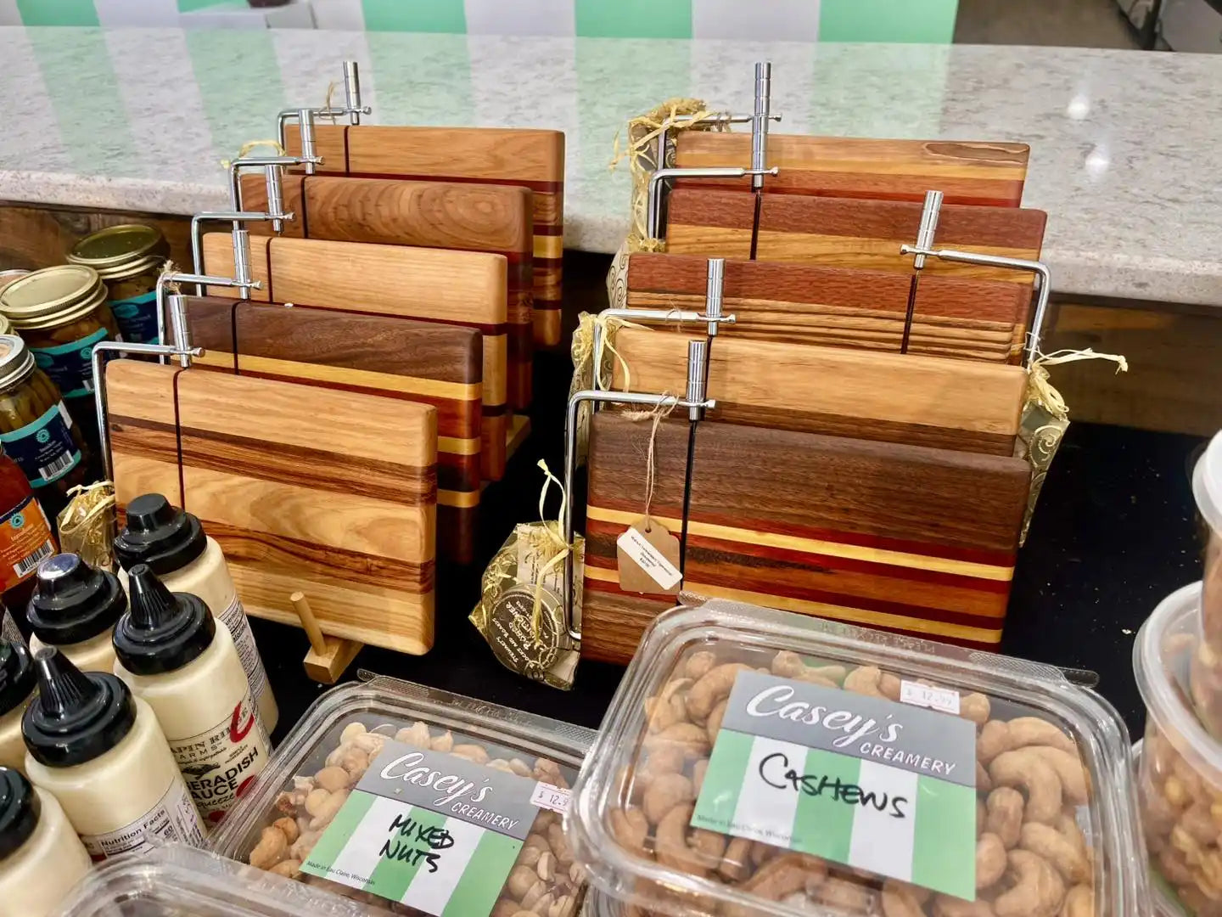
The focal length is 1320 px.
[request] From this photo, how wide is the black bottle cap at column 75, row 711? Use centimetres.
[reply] 5.1
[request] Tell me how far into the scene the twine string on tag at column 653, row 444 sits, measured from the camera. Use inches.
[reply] 28.7
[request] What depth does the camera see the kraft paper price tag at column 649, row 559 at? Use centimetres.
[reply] 74.6
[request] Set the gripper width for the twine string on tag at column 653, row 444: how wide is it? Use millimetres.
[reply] 26
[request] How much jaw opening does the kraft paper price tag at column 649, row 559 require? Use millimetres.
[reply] 35
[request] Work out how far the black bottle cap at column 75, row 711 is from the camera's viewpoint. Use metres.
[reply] 0.592
